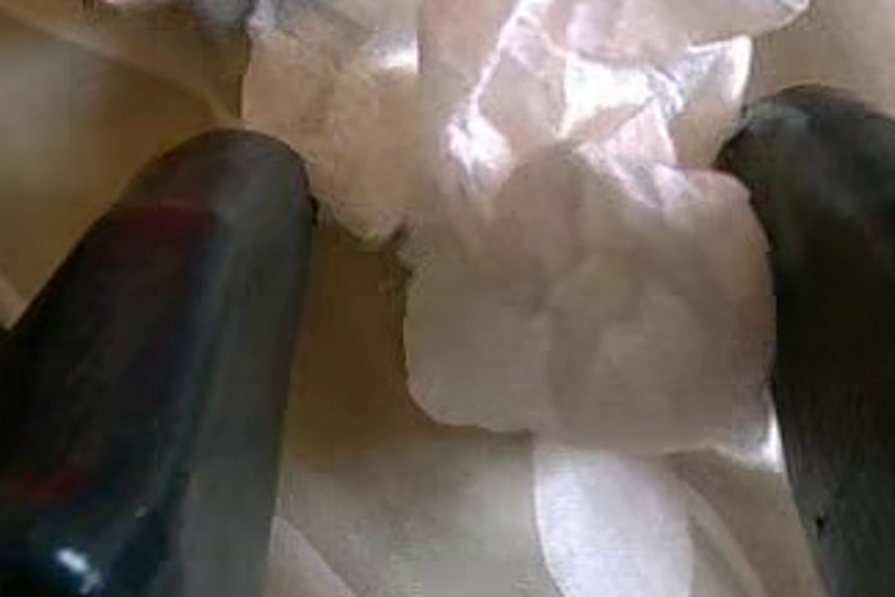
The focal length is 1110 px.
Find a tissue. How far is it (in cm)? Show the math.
Pixel: (506, 78)
Edges: (270, 130), (713, 172)
Span in the image = sqrt((713 - 270)^2 + (172 - 130)^2) = 445 px
Actual span: about 4.1 cm
Distance from the camera = focal length * actual span / span in the image = 1110 * 4.1 / 445 = 10.2 cm
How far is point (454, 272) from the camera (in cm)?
9.8
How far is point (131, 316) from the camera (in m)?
0.065
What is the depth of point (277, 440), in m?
0.086
